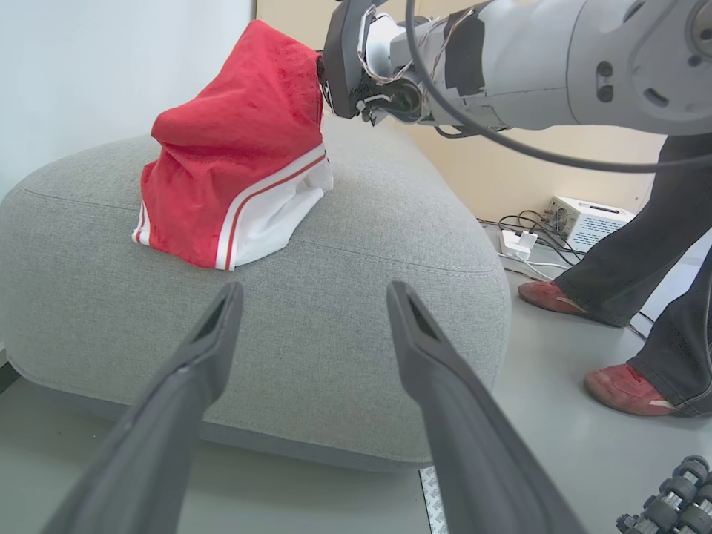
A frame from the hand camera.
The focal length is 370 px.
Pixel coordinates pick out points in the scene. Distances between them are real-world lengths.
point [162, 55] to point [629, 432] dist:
107.8 centimeters
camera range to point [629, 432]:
63.7 centimeters
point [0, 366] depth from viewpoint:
42.5 centimeters
